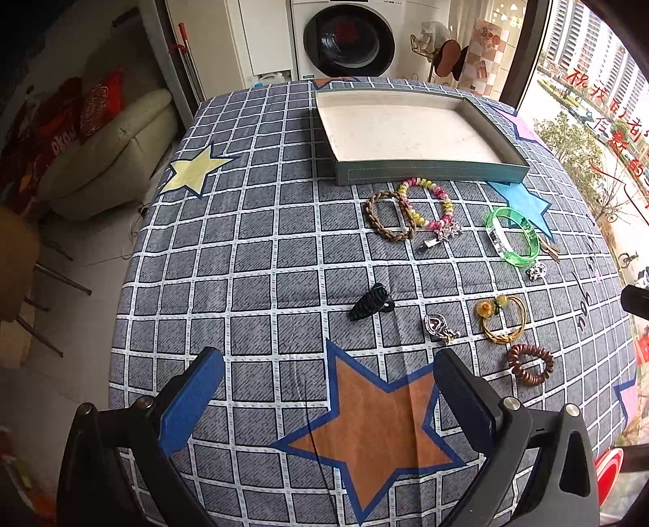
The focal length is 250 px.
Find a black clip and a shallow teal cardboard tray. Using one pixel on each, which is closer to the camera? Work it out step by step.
Black clip: at (375, 300), depth ≈ 19.1 cm
Shallow teal cardboard tray: at (384, 134), depth ≈ 30.9 cm
Depths: 19.1 < 30.9
Closer to the camera: black clip
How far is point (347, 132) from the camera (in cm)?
31.4
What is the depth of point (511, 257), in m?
0.217
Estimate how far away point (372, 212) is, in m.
0.244
